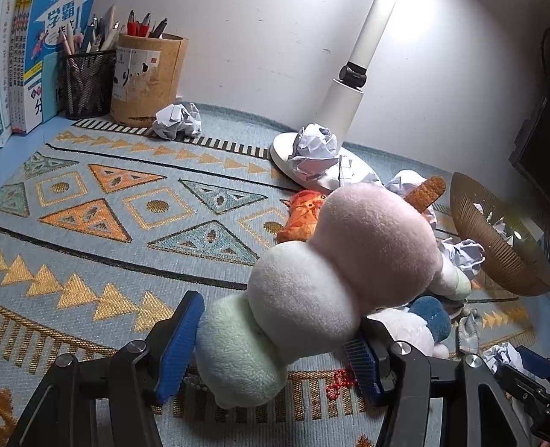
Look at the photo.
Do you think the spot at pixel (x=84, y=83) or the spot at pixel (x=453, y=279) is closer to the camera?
the spot at pixel (x=453, y=279)
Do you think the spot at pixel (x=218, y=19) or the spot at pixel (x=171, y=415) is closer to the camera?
the spot at pixel (x=171, y=415)
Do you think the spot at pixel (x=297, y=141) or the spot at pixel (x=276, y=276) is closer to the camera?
the spot at pixel (x=276, y=276)
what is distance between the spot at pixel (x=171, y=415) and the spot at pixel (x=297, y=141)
about 0.25 meters
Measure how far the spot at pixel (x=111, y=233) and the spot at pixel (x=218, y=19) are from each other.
about 0.33 meters
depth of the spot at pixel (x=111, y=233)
about 0.16 meters
